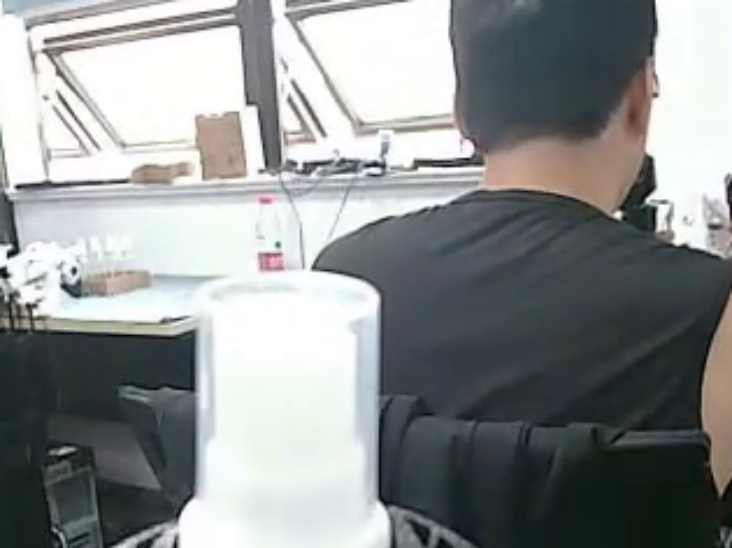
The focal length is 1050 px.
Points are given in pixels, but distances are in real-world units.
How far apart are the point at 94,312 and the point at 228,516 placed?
2.182m

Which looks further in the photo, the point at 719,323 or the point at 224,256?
the point at 224,256

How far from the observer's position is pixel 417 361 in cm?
68.4

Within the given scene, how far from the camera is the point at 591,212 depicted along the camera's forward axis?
721 mm

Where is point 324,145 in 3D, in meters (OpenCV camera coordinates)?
(-0.100, -0.306, 2.543)

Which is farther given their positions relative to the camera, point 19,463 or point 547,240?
point 19,463

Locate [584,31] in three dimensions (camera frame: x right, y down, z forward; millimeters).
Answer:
(146, -161, 727)

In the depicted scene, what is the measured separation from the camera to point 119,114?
9.843 feet

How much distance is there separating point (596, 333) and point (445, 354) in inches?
3.75

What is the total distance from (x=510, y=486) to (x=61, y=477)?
6.233ft

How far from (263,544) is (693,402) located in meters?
0.586

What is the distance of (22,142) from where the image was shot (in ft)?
10.410

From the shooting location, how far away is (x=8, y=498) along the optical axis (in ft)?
7.233

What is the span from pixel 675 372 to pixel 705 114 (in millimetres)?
1410

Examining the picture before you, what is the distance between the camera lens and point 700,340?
65.2 cm

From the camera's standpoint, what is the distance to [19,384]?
227.2cm

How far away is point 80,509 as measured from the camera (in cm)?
234.4

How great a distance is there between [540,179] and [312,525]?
0.656 m

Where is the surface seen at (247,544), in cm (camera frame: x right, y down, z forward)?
(-1.3, 3.0, 11.4)

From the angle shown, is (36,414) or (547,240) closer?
(547,240)

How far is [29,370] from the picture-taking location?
2.284m
